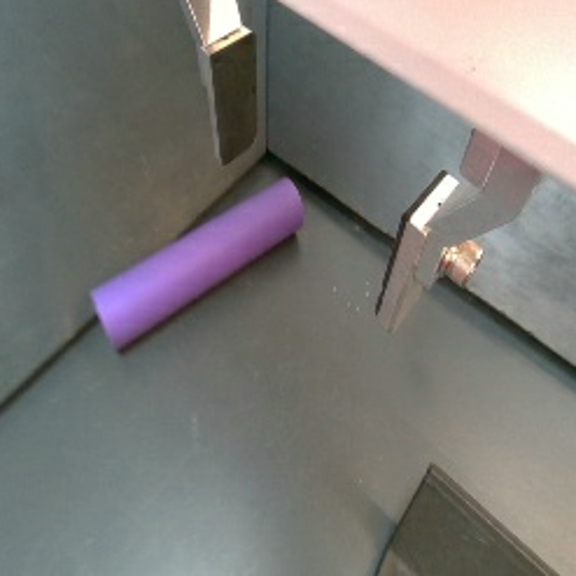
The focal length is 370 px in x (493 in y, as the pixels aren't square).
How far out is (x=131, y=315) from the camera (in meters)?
0.222

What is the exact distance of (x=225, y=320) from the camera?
0.830ft

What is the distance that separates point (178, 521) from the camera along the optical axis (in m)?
0.192

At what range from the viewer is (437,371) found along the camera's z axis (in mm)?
244

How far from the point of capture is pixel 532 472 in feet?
0.708

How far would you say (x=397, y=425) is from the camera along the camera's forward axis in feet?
0.737

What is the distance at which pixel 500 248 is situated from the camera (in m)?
0.257

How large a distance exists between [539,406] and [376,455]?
114mm

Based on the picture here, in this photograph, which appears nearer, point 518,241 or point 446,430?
point 446,430

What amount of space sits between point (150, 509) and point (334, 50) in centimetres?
28.7

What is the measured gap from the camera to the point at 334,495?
20.3 cm

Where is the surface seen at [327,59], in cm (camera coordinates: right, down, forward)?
(3.3, -14.5, 30.8)

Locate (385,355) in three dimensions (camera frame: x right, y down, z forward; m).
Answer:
(0.066, 0.034, 0.247)

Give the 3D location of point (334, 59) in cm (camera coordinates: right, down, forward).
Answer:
(3.9, -14.4, 30.5)

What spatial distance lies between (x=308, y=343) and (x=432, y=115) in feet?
0.525

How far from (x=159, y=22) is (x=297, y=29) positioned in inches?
4.62

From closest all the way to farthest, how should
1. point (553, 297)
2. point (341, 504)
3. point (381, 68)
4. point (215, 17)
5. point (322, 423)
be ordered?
point (215, 17)
point (341, 504)
point (322, 423)
point (553, 297)
point (381, 68)

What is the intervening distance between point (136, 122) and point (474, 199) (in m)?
0.234

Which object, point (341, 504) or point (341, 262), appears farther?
point (341, 262)

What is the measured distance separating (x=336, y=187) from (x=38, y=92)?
0.695ft

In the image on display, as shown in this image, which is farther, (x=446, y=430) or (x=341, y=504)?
(x=446, y=430)

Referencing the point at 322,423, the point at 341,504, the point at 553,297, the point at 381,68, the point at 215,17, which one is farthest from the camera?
the point at 381,68

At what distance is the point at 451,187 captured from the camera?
0.112 metres
